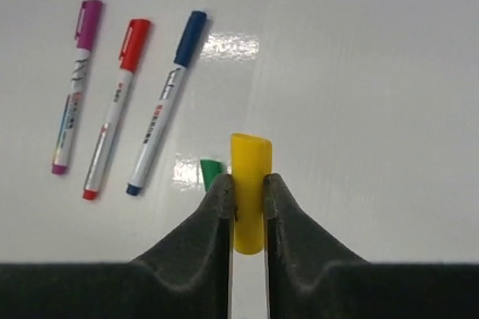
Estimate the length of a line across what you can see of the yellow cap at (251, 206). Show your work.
Physical size ~ 3.7 cm
Edges: (251, 135), (251, 255)
Size in pixels = 255 - 135 = 120 px
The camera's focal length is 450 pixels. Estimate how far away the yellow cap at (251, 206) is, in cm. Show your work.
Distance from the camera = focal length * physical size / size in pixels = 450 * 3.7 / 120 = 13.9 cm
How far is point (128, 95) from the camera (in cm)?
33.7
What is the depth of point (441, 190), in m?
0.265
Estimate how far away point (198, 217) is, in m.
0.103
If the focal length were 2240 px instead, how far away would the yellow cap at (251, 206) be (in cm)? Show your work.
Distance from the camera = focal length * physical size / size in pixels = 2240 * 3.7 / 120 = 69.1 cm
